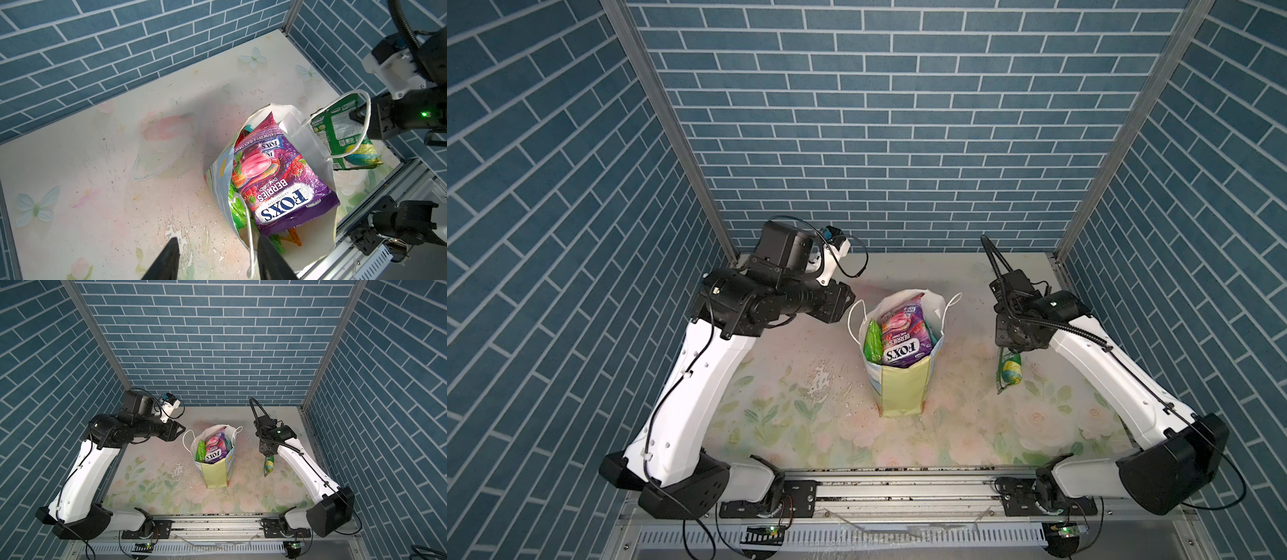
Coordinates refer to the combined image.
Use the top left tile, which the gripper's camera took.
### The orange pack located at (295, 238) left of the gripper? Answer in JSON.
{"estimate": false}

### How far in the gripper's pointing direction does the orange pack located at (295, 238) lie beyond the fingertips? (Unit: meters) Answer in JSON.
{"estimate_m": 0.115}

